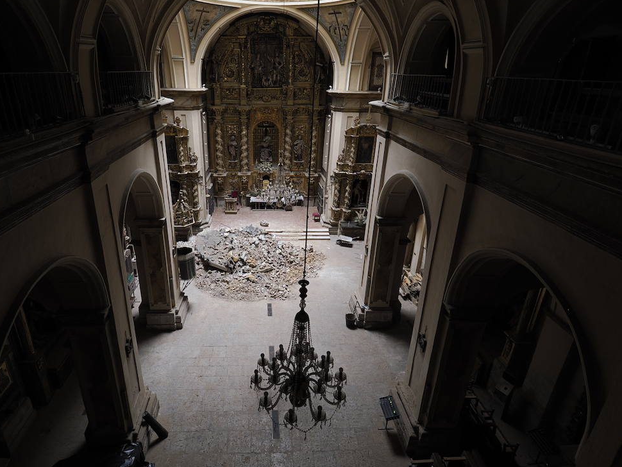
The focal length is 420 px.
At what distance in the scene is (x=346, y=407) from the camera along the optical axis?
851 cm

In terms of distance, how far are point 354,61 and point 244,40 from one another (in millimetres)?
5330

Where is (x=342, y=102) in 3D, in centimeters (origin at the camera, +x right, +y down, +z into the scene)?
(112, -497, 1604)

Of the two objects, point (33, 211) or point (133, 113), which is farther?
point (133, 113)

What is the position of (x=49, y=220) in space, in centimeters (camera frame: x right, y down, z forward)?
(-297, -15, 452)

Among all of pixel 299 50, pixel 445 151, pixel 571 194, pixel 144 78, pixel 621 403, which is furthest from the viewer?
pixel 299 50

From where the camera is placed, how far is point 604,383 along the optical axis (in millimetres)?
4098

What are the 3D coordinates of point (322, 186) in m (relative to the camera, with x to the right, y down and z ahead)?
(0.44, -2.11, 19.02)

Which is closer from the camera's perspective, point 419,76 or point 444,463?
point 444,463

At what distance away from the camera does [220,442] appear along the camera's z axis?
24.8ft

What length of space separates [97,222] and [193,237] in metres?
10.6

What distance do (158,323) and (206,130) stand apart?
10889 mm

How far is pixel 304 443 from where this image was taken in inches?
302

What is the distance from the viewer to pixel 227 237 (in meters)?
15.1

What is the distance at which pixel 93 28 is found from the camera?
5577 millimetres

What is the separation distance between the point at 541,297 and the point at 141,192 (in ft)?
27.4

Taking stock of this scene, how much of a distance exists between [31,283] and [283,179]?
53.7 feet

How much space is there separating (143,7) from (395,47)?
17.3 ft

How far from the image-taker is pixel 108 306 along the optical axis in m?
5.86

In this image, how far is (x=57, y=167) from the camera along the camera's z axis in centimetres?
460

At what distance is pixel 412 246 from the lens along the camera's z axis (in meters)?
14.1

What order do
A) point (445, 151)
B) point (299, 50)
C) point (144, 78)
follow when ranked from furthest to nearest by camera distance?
1. point (299, 50)
2. point (144, 78)
3. point (445, 151)

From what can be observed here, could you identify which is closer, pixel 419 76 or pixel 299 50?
pixel 419 76
